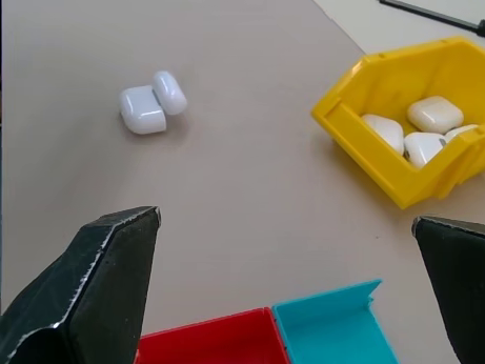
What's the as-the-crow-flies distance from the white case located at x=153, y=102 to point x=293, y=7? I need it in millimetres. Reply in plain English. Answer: Looks like 321 mm.
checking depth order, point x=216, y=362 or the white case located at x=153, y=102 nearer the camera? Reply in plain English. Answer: Point x=216, y=362, by the look of it.
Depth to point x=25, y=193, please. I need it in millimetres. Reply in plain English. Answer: Around 298 mm.
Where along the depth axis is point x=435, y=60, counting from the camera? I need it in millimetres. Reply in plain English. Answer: It's roughly 383 mm from the lens.
